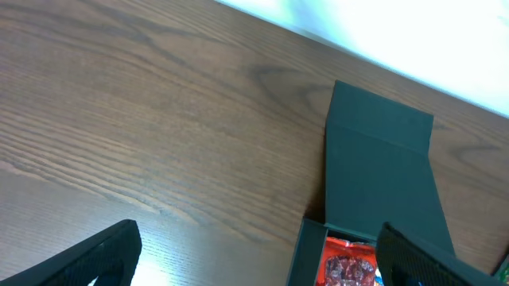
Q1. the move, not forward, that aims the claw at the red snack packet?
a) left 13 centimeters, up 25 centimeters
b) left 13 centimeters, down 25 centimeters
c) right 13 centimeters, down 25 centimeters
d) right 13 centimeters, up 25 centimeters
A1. c

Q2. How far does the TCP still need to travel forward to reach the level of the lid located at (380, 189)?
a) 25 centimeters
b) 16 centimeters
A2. a

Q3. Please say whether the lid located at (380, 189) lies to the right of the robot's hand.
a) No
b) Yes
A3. b

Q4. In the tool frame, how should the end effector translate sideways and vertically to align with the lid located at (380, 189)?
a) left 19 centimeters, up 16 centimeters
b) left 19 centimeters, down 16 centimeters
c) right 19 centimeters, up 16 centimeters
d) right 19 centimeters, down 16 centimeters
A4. d

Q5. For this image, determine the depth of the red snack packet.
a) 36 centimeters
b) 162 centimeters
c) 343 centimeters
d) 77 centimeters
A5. a

